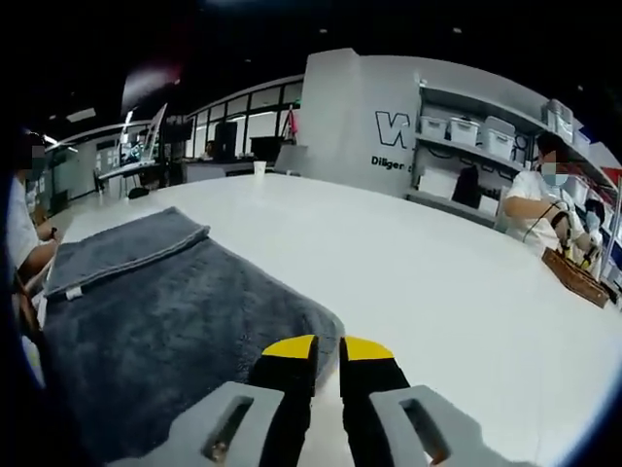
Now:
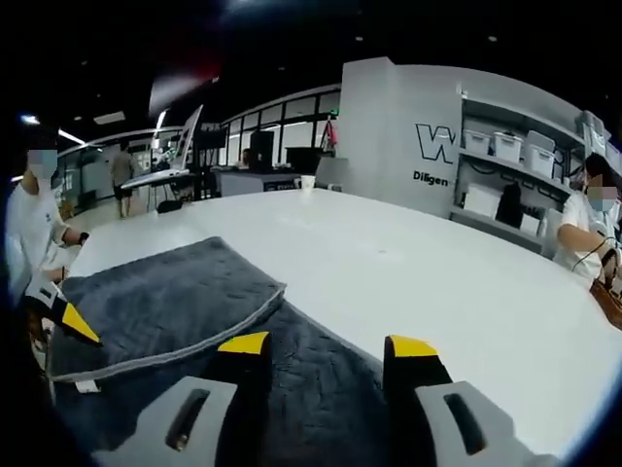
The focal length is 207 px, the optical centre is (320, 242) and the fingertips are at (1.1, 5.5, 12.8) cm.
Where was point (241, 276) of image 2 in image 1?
[183, 227]
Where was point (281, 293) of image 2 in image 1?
[203, 231]
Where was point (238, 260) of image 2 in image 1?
[184, 218]
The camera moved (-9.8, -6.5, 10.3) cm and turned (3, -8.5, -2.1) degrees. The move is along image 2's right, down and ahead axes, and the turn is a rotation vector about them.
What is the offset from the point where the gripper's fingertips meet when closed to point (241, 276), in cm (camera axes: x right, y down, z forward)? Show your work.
Same point in image 1: (183, 227)
Lens distortion: too large to triangulate
Depth by eye ≈ 25.8 cm
Right of the camera ≈ -10.5 cm
Down from the camera ≈ 4.5 cm
Offset = (right, down, depth) - fingertips = (-10.5, 4.5, 25.8) - (1.1, 5.5, 12.8) = (-11.6, -1.0, 13.0) cm
Between the fingers? no
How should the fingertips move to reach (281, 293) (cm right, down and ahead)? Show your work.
Same point in image 1: (203, 231)
Lens distortion: too large to triangulate
Depth by eye ≈ 21.8 cm
Right of the camera ≈ -4.2 cm
Down from the camera ≈ 5.5 cm
Offset = (right, down, depth) - fingertips = (-4.2, 5.5, 21.8) - (1.1, 5.5, 12.8) = (-5.3, 0.0, 9.0) cm
Between the fingers? no
